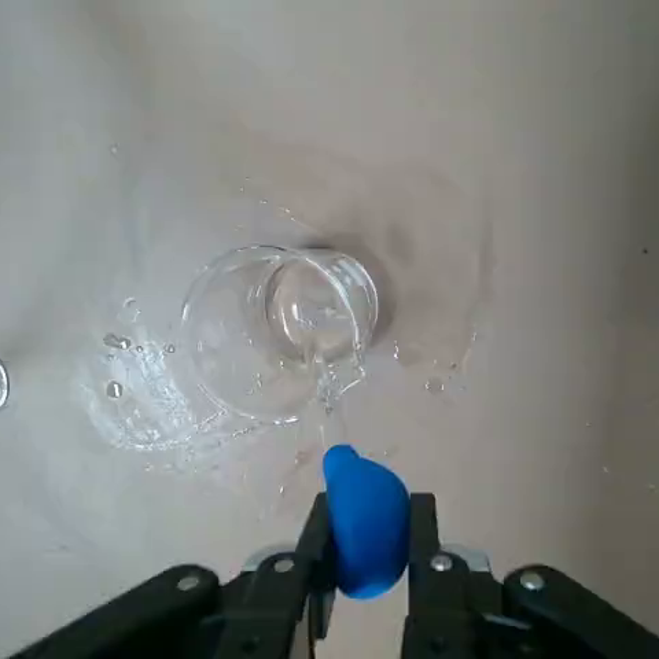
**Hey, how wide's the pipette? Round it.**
Around 2 cm across.

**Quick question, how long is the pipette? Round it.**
Around 3 cm long.

